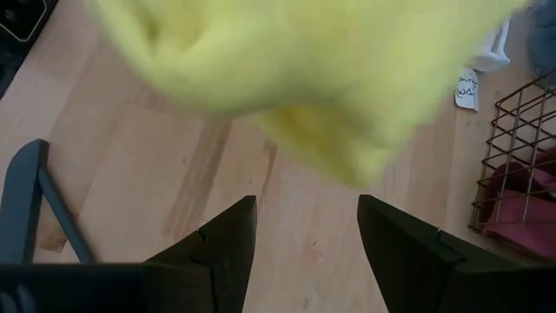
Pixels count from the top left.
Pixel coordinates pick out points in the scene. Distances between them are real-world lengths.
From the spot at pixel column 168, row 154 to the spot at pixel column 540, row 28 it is 0.479 m.
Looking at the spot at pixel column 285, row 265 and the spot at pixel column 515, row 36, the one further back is the spot at pixel column 515, row 36.
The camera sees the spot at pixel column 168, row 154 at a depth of 0.248 m.
